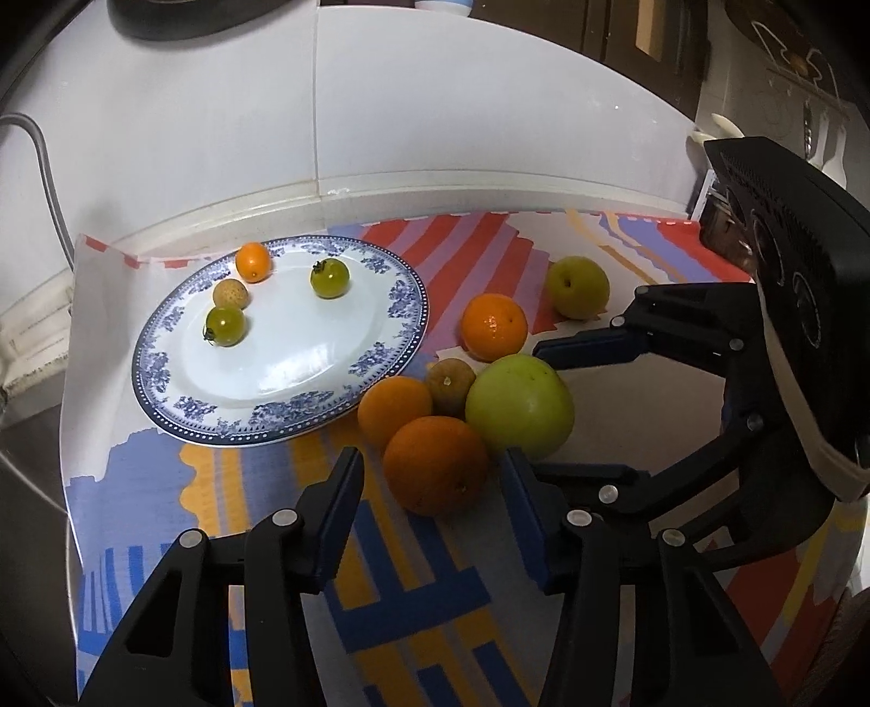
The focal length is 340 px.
<question>Could you tell me whether the orange near (x=436, y=462) would fit into a gap 0.025 metres wide? (Y/N)</question>
<answer>N.</answer>
<question>Find the distance between the green apple near (x=517, y=403) and the camera. Use m.</question>
<answer>0.13</answer>
